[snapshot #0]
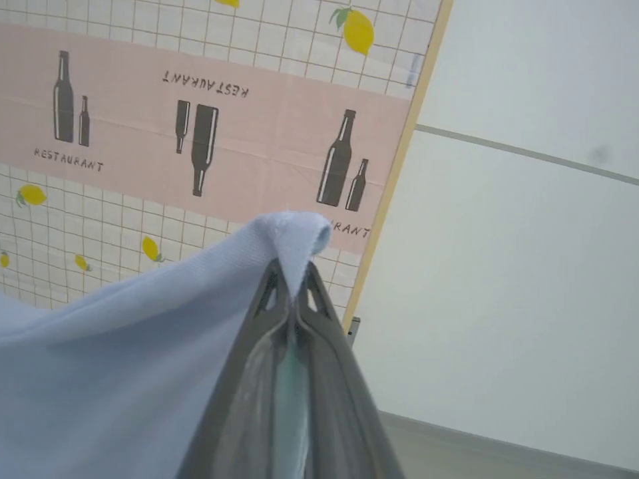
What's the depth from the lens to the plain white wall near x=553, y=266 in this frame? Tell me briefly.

About 869 mm.

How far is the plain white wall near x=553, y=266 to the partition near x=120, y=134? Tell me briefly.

approx 1059 mm

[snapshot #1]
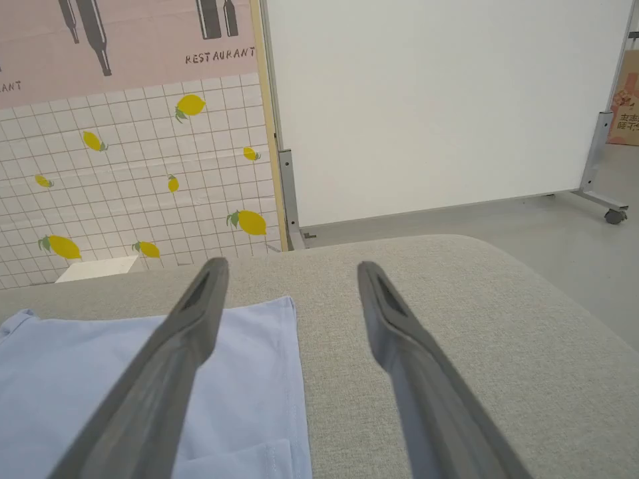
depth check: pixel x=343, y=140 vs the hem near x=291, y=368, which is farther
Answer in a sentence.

I'd go with pixel x=343, y=140.

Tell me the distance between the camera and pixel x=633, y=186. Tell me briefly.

Around 1488 mm.

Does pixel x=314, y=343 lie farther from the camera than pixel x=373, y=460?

yes

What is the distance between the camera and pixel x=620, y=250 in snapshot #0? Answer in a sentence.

It's about 851 mm away.

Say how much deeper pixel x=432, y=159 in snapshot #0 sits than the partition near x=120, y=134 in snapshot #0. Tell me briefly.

161 mm behind.

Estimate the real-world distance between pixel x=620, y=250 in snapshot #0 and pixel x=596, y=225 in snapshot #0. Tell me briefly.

approx 94 mm

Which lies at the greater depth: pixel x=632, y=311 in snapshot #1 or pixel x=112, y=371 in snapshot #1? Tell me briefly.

Farther: pixel x=632, y=311 in snapshot #1

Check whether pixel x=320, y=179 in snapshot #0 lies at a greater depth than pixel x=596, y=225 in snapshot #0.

no

